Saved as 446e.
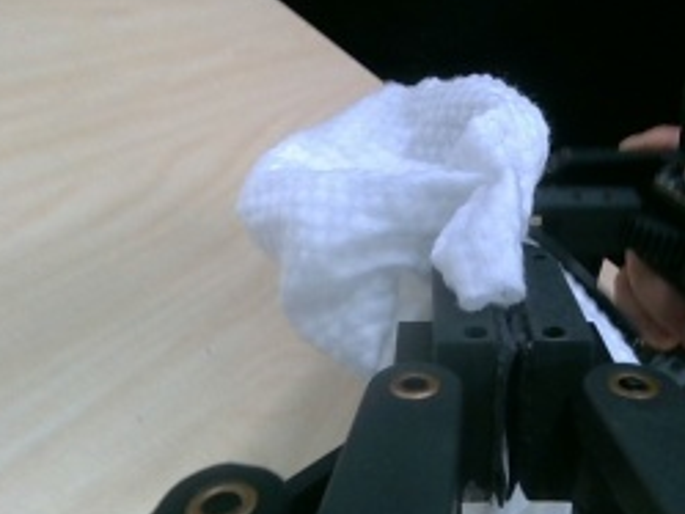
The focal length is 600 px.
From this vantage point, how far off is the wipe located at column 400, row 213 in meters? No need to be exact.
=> 0.11 metres.
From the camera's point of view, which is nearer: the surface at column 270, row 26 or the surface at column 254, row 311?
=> The surface at column 254, row 311.
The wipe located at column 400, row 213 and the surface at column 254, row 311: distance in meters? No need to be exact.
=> 0.18 metres.
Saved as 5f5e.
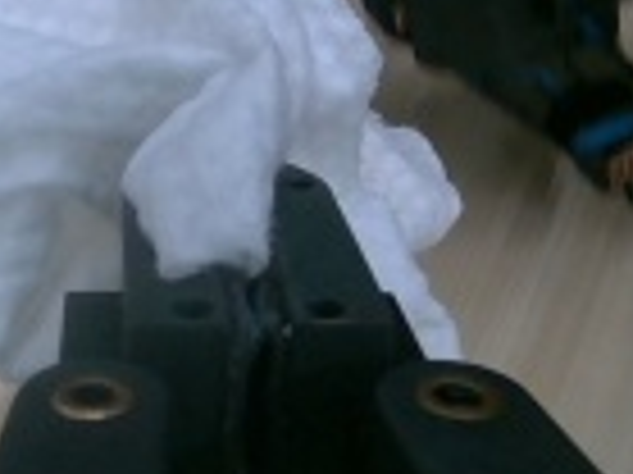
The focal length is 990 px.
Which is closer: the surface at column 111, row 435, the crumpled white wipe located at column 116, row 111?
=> The surface at column 111, row 435.
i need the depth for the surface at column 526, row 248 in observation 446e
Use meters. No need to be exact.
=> 0.10 metres.
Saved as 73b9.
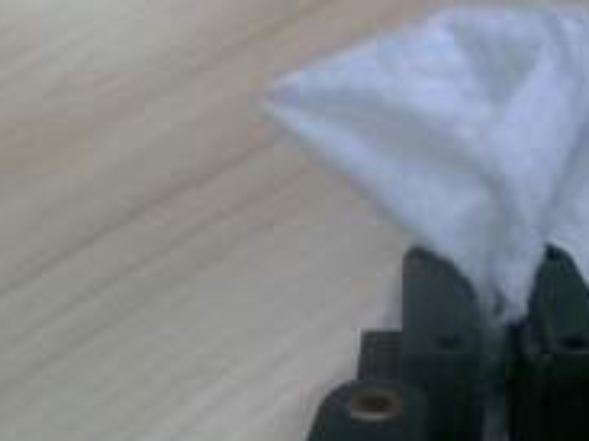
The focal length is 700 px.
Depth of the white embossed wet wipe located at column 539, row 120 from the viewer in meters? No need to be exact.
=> 0.09 metres.
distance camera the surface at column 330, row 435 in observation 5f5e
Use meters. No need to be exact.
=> 0.08 metres.
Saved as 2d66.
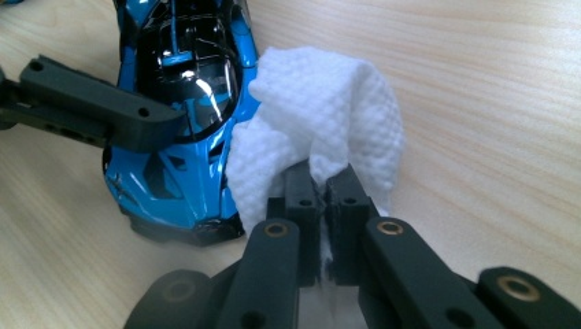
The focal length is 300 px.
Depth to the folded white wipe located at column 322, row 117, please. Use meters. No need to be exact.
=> 0.08 metres.
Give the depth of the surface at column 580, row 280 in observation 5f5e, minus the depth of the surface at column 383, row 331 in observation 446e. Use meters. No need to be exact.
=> 0.15 metres.
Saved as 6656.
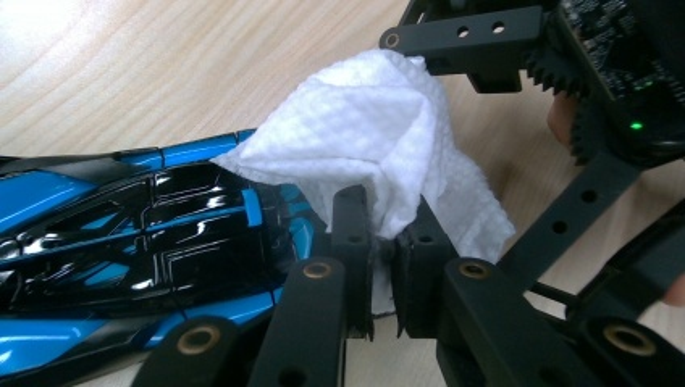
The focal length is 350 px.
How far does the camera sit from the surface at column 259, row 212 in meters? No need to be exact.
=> 0.10 metres.
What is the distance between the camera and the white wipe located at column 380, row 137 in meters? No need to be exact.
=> 0.08 metres.
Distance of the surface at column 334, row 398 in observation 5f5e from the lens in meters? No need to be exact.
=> 0.08 metres.
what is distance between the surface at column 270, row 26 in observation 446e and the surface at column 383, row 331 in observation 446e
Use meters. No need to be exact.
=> 0.41 metres.
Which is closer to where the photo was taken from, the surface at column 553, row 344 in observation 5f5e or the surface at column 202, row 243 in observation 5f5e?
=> The surface at column 202, row 243 in observation 5f5e.
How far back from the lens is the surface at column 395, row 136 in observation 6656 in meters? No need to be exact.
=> 0.09 metres.
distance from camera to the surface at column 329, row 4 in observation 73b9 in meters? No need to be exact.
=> 0.25 metres.
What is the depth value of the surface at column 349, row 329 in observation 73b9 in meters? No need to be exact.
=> 0.19 metres.
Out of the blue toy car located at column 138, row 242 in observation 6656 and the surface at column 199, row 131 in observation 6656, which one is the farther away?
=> The surface at column 199, row 131 in observation 6656.
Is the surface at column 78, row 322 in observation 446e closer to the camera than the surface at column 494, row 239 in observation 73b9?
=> Nope.
